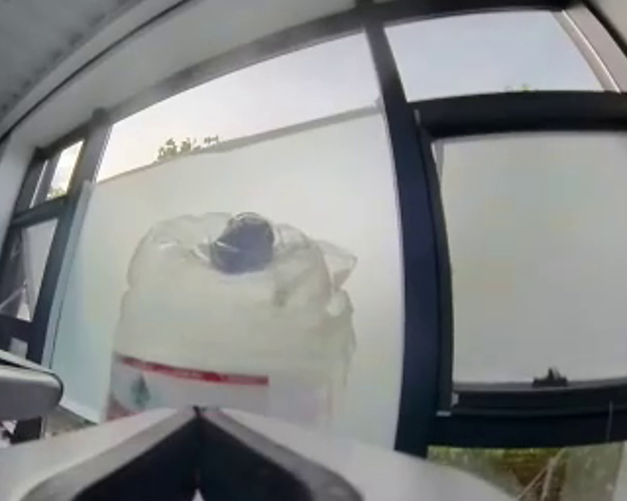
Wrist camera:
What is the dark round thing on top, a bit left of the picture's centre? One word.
cap
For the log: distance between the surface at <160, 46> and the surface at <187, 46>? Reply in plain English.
A straight line from the surface at <160, 46> to the surface at <187, 46> would be 14.6 cm long.
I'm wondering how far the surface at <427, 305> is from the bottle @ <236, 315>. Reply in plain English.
The segment joining the bottle @ <236, 315> and the surface at <427, 305> has a length of 61.3 cm.
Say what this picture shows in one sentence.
A wrist camera view of a big translucent plastic jug with a dark cap in front of dark-framed windows.
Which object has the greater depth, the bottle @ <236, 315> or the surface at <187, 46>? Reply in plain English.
Comparing the bottle @ <236, 315> with the surface at <187, 46>, the object at greater depth is the surface at <187, 46>.
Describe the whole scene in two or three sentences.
A large translucent plastic container with a dark cap and a red-edged label stands in front of dark-framed windows. The lower panes look frosted or covered, with sky and a bit of greenery showing above them. Gripper parts are visible along the bottom edge of the view.
